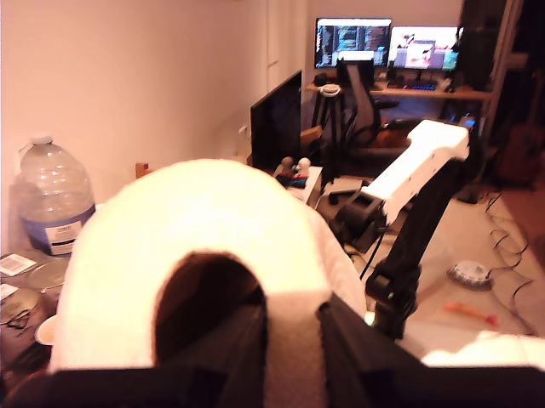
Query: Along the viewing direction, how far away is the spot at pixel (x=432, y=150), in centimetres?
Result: 60.3 cm
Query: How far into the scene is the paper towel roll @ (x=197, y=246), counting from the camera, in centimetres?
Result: 9.5 cm
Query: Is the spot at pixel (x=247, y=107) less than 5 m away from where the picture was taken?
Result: yep
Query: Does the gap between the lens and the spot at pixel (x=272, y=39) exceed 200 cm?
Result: yep
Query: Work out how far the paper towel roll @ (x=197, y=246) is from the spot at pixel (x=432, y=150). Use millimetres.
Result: 580 mm
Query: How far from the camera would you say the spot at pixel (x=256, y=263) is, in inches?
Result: 3.8 in
